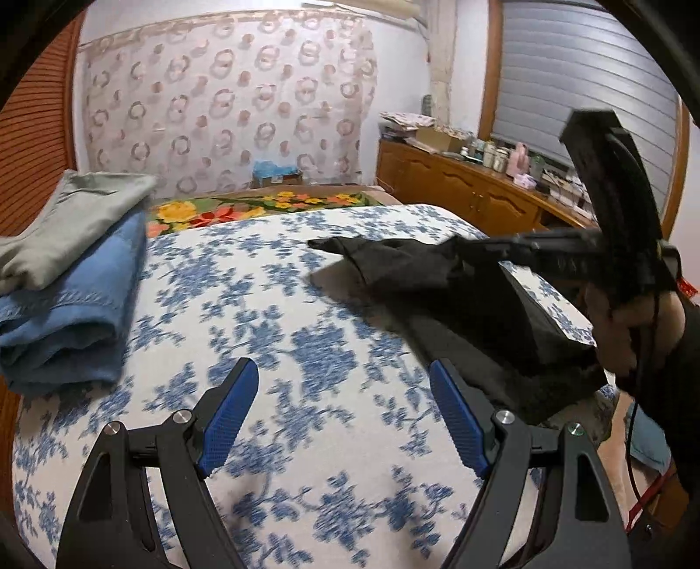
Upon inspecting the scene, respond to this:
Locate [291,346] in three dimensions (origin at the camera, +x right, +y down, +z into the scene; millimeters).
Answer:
(-39, 38, 202)

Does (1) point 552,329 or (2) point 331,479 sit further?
(1) point 552,329

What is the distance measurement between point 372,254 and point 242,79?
1911mm

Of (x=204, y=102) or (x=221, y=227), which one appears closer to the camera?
(x=221, y=227)

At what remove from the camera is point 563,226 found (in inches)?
37.99

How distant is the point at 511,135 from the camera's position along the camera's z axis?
1355 mm

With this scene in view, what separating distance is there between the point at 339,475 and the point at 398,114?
7.383 feet

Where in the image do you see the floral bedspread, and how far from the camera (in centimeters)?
[306, 307], 23.9 centimeters

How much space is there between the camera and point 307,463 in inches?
5.31

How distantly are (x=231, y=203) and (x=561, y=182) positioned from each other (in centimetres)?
183.2

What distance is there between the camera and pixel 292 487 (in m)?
0.122

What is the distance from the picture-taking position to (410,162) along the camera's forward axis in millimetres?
1730

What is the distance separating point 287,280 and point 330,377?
0.389ft

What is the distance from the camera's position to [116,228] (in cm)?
17.8

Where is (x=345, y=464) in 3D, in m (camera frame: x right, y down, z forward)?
(0.001, 0.097, 0.137)

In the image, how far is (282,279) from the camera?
0.870ft

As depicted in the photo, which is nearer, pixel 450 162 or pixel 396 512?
pixel 396 512

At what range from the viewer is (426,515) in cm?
11.1
